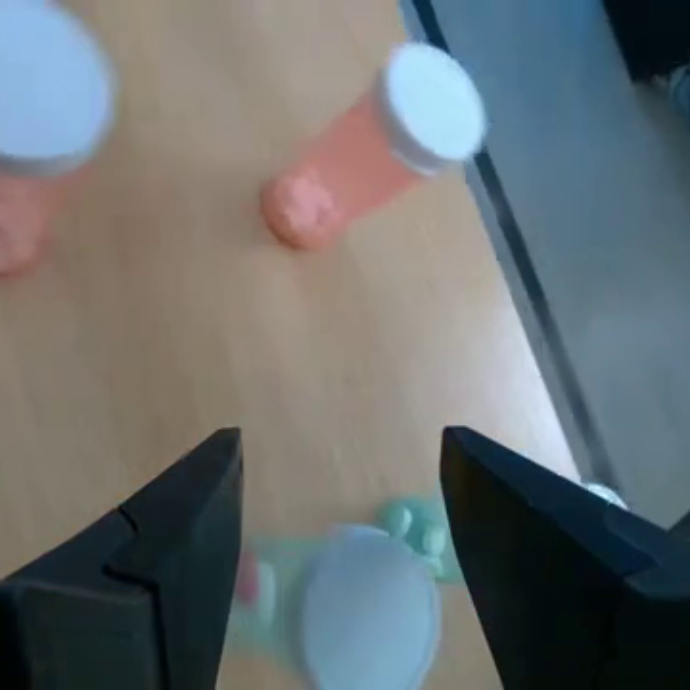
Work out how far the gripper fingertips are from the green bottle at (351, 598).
1.0 in
